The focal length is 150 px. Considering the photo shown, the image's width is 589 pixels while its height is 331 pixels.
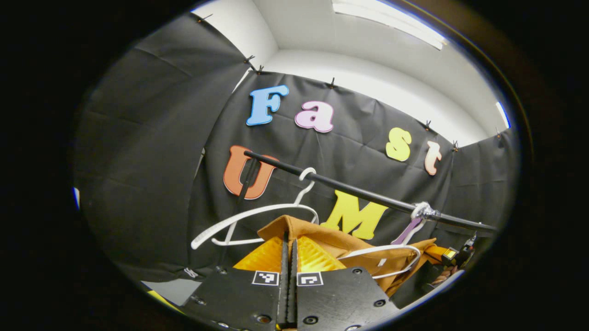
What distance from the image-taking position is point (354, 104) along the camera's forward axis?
77.2 centimetres

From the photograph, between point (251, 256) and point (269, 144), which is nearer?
point (251, 256)

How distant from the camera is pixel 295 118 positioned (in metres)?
0.769

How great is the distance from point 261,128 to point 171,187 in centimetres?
62.6

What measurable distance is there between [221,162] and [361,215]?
31.66 inches

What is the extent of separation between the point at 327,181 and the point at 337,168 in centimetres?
49.4

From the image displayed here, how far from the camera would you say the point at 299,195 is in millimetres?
285

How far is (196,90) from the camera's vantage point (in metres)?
0.543

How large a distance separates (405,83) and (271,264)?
78.40 inches

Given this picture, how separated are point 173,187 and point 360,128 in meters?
1.078

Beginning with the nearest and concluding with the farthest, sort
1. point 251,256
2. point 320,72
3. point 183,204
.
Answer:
point 251,256, point 183,204, point 320,72

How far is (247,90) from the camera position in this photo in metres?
0.803

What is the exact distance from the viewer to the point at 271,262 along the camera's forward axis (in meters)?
0.083

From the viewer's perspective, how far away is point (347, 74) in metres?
1.230

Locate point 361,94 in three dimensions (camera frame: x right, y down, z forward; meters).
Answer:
(0.411, -0.535, 0.780)

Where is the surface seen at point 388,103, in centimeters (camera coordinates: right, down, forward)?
(59.6, -48.9, 75.6)

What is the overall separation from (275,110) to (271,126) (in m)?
0.112

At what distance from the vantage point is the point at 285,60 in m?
1.444

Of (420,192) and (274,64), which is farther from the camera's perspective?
(274,64)

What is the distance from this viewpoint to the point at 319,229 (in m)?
0.143

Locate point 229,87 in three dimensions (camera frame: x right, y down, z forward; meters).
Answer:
(-0.424, -0.570, 0.723)

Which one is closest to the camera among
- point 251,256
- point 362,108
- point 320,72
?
point 251,256

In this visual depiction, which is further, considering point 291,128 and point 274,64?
point 274,64
